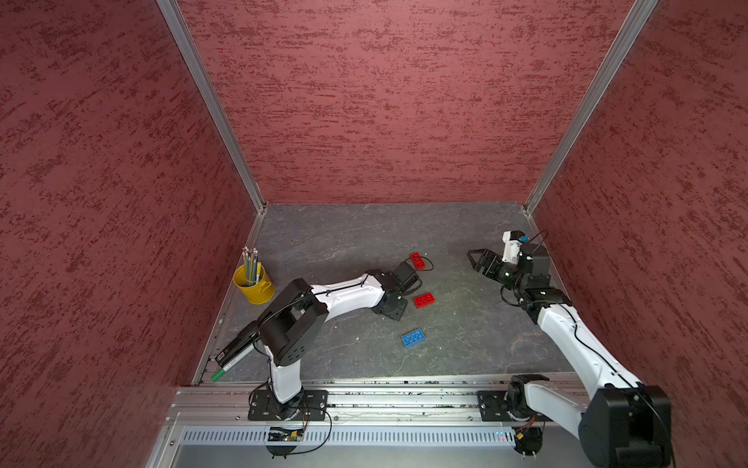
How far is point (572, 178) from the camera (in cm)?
100.2
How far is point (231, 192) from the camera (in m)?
1.056
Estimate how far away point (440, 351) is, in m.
0.849
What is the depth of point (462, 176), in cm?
113.9
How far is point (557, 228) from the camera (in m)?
1.084
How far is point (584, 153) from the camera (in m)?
0.952
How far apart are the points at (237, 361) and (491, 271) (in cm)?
76.1
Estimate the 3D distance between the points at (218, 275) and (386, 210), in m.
0.676
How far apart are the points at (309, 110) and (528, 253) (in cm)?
78.3
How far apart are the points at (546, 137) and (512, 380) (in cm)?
82.3
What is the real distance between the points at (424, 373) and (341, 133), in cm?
82.2
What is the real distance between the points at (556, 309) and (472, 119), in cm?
66.8
